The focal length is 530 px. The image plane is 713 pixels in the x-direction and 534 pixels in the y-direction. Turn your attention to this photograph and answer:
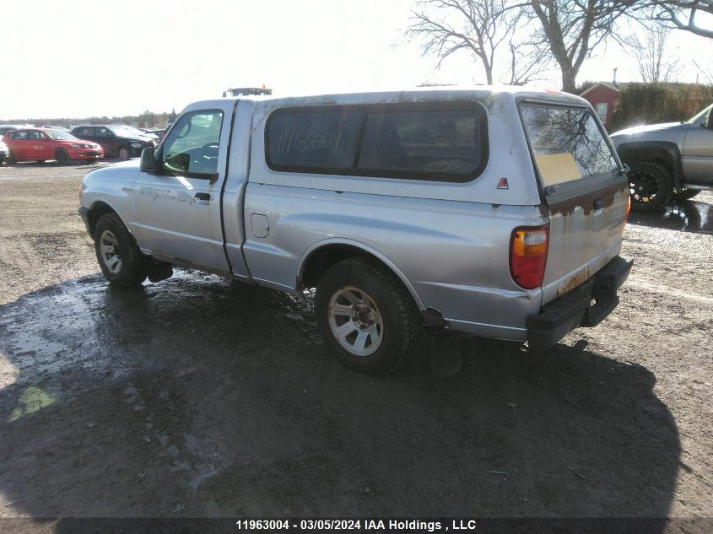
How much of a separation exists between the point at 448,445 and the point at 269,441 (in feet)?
3.23

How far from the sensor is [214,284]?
5.72 metres

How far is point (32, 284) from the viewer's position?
5762mm

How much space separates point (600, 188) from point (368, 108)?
1.63 metres

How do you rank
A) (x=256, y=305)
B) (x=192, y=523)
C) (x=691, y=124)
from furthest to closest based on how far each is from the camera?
(x=691, y=124) > (x=256, y=305) > (x=192, y=523)

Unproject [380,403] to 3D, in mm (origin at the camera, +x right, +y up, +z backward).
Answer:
(153, -856, -3316)

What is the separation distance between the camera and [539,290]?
116 inches

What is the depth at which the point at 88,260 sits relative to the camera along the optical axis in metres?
6.74

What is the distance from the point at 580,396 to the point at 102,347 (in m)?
3.52

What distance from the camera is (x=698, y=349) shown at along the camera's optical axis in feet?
13.0

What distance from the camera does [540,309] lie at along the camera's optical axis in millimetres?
2990

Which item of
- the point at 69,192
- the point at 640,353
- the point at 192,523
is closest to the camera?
the point at 192,523

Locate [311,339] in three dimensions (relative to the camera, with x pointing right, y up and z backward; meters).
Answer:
(-0.36, -0.59, -4.29)

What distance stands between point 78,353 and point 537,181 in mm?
3520

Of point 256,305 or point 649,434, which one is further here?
point 256,305

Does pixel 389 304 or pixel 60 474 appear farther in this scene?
pixel 389 304

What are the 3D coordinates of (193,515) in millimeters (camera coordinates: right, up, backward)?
(-739, -1125, -2402)

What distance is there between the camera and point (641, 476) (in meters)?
2.62

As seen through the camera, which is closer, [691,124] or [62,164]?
[691,124]

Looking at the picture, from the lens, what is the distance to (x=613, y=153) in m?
4.14

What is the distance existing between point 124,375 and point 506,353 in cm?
277

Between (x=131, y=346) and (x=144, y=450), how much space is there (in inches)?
59.1

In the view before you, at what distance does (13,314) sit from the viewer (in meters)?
4.91
